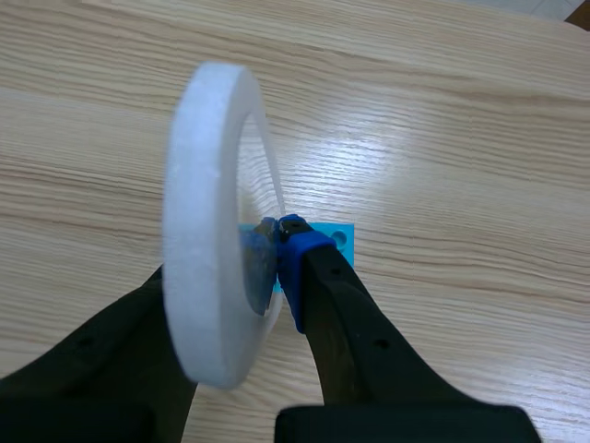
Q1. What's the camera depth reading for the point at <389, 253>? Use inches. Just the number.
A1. 9.8

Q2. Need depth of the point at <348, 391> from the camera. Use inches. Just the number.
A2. 2.6

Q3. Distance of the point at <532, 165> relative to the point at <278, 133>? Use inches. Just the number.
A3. 7.9

